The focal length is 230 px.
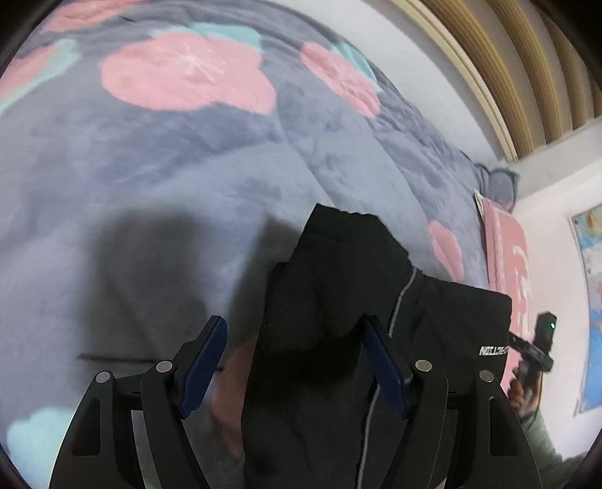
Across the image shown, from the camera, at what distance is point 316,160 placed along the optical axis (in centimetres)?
24.9

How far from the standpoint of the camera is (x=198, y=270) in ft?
0.476

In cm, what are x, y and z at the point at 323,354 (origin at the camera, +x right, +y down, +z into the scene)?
(1.5, 5.4, 12.1)

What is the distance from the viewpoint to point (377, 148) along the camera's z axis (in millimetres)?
342

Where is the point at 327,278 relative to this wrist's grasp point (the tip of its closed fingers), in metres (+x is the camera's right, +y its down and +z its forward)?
(0.018, -0.022, 0.006)

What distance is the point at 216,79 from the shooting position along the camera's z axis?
7.43 inches

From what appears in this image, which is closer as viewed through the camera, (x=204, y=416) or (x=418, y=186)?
(x=204, y=416)

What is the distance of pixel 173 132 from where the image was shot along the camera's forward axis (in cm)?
15.5

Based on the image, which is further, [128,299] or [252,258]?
[252,258]

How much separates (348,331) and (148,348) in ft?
0.393

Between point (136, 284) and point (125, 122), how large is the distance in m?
0.136

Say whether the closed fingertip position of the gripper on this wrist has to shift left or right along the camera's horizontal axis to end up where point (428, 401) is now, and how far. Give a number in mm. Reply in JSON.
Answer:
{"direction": "right", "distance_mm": 40}

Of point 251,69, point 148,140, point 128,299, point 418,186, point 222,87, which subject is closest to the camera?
point 128,299

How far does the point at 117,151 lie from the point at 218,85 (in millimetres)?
132

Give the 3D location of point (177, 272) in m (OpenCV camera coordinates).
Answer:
(-0.078, 0.010, 0.136)

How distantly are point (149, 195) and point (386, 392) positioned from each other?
183 mm

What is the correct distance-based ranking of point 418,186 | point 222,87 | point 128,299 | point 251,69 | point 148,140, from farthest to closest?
point 418,186 > point 251,69 > point 222,87 > point 148,140 > point 128,299

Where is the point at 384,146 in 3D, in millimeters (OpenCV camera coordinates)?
(157, -198, 363)

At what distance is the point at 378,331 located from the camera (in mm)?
101

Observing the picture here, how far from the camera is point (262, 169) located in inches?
7.98

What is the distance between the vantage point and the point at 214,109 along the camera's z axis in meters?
0.182

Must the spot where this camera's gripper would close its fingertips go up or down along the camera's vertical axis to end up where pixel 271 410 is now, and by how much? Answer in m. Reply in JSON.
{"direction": "down", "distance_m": 0.053}

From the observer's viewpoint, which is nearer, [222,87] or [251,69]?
[222,87]

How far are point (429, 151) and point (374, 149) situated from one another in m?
0.284

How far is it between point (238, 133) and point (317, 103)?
0.153 metres

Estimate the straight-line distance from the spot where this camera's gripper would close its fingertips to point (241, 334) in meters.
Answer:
0.045

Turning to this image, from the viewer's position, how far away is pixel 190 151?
0.163m
